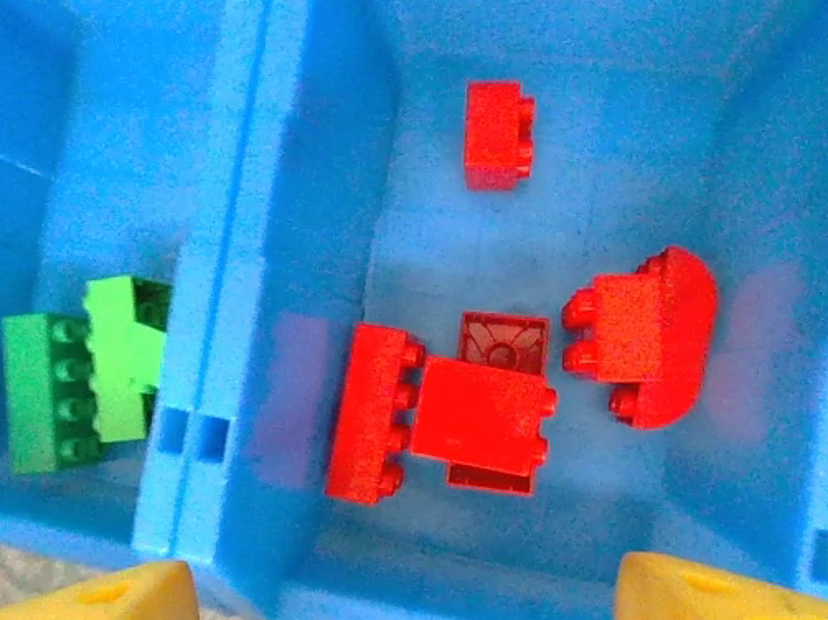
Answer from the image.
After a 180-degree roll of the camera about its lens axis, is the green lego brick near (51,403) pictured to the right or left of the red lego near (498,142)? right
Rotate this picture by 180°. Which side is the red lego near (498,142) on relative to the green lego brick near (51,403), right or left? left
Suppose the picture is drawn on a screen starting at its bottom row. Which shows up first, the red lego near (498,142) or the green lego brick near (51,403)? the green lego brick
